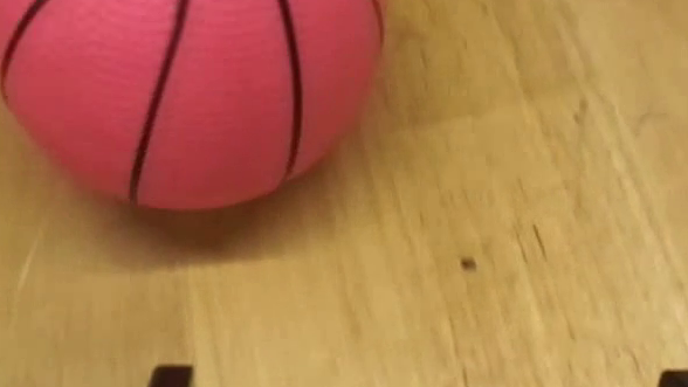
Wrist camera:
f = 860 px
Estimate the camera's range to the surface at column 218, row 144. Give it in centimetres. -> 23.0 cm.
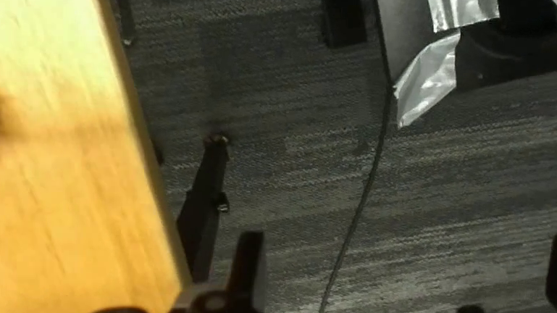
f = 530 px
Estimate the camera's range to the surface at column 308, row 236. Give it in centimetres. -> 121.5 cm.
